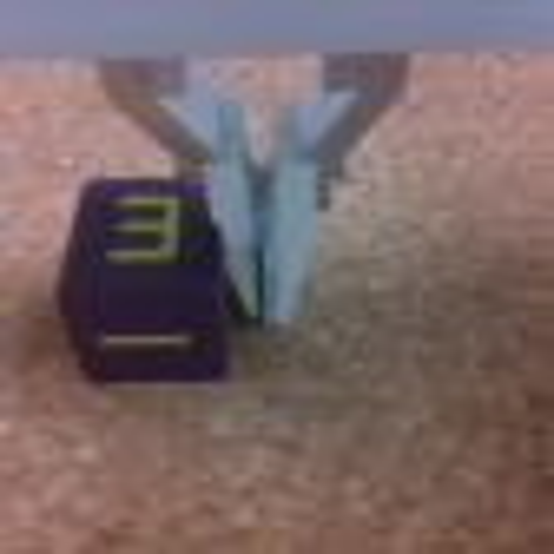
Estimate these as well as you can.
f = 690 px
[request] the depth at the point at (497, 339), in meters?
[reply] approximately 0.179 meters
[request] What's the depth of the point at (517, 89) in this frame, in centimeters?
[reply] approximately 25.5 centimeters
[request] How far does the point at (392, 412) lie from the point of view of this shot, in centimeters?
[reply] approximately 16.4 centimeters
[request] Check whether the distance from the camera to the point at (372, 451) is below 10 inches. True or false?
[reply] true
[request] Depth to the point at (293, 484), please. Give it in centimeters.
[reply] approximately 15.2 centimeters
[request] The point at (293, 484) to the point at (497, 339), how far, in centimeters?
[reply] approximately 6.6 centimeters
